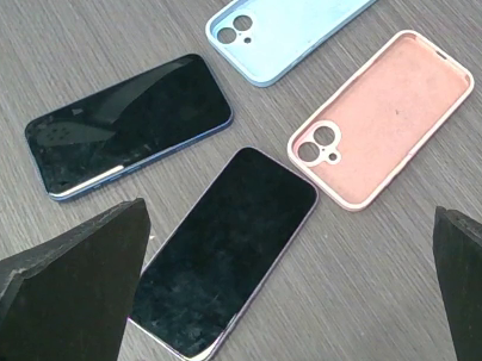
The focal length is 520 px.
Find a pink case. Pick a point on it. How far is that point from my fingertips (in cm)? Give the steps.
Where the fingertips would meet: at (286, 217), depth ≈ 14.9 cm
Pink case: at (408, 88), depth ≈ 41.0 cm
Forward = object depth − fingertip depth = 41.0 − 14.9 = 26.1 cm
Right of the fingertips ≈ 9.1 cm
Down from the fingertips ≈ -7.2 cm
Distance = √(forward² + right² + down²) = √(26.1² + 9.1² + (-7.2)²) = 28.6 cm
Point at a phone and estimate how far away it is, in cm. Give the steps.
Location: (204, 275)
Opposite edges: (158, 342), (280, 165)
Apparent size = √((280 − 158)² + (342 − 165)²) = 215 px
Real size ≈ 14.5 cm
Distance from the camera = focal length × real size ÷ apparent size = 520 × 14.5 ÷ 215 = 35.1 cm
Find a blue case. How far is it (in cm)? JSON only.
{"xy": [300, 5], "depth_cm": 43.7}
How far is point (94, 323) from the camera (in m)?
0.114
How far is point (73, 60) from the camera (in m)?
0.417
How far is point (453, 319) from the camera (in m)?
0.130
